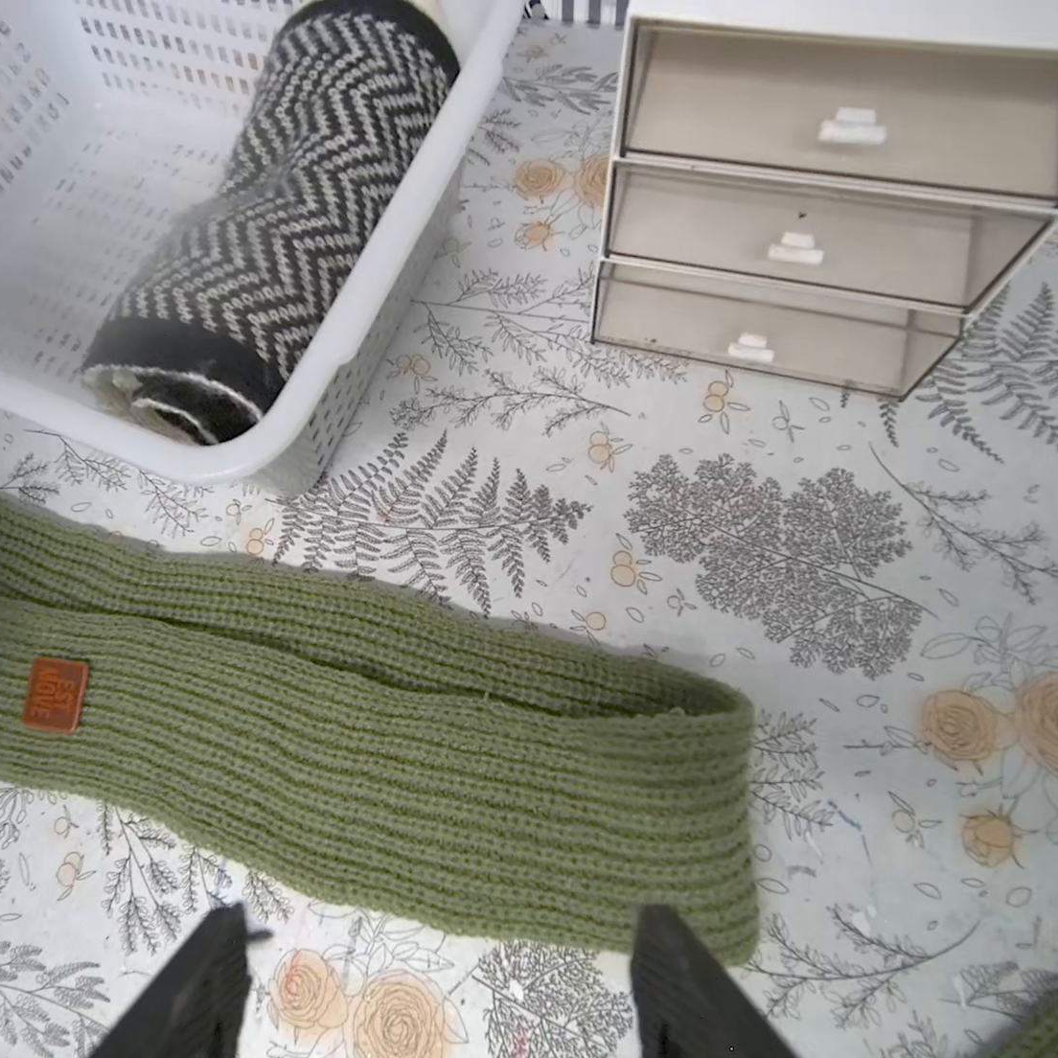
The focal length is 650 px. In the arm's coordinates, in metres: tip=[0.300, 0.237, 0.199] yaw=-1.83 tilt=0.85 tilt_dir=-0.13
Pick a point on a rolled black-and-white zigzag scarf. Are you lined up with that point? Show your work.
Rolled black-and-white zigzag scarf: pixel (284, 229)
Where the gripper would land, going straight down: (506, 884)
Gap right in the image ~ -0.075 m
Gap up in the image ~ 0.224 m
Image right, in the arm's axes = (cos(yaw), sin(yaw)) = (cos(-1.83), sin(-1.83)) = (-0.256, -0.967)
Image up, in the arm's axes = (-sin(yaw), cos(yaw)) = (0.967, -0.256)
Move = gap right * image right + gap up * image up = -0.075 * (-0.256, -0.967) + 0.224 * (0.967, -0.256) = (0.236, 0.015) m
Target = tip + move = (0.300, 0.237) + (0.236, 0.015) = (0.536, 0.252) m
Length of the move = sqrt(0.236**2 + 0.015**2) = 0.236 m
Lined up (within 0.02 m)? 0.236 >= 0.02, so no
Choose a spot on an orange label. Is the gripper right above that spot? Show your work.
Orange label: pixel (53, 696)
Where the gripper would land, going straight down: (506, 884)
Gap right in the image ~ -0.220 m
Gap up in the image ~ 0.076 m
Image right, in the arm's axes = (cos(yaw), sin(yaw)) = (cos(-1.83), sin(-1.83)) = (-0.256, -0.967)
Image up, in the arm's axes = (-sin(yaw), cos(yaw)) = (0.967, -0.256)
Move = gap right * image right + gap up * image up = -0.220 * (-0.256, -0.967) + 0.076 * (0.967, -0.256) = (0.130, 0.193) m
Target = tip + move = (0.300, 0.237) + (0.130, 0.193) = (0.430, 0.430) m
Length of the move = sqrt(0.130**2 + 0.193**2) = 0.233 m
Lined up (within 0.02 m)? 0.233 >= 0.02, so no
